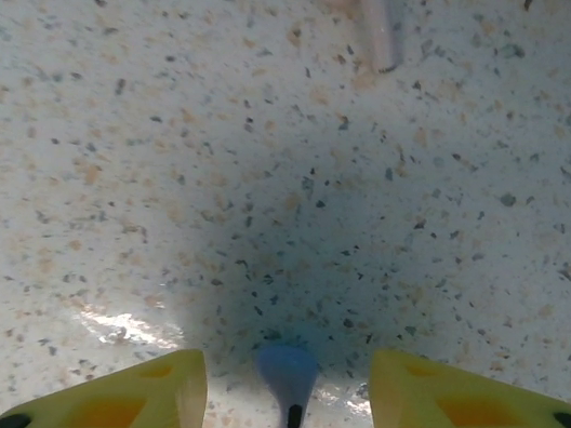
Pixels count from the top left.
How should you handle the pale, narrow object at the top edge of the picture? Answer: Grip it gently, because it is slim and could slip or be damaged if squeezed hard.
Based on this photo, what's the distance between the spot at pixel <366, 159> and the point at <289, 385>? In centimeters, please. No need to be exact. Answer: Approximately 6 cm
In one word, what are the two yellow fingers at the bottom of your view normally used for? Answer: Gripping
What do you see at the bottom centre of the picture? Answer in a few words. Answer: A blue, tapered object with a black section
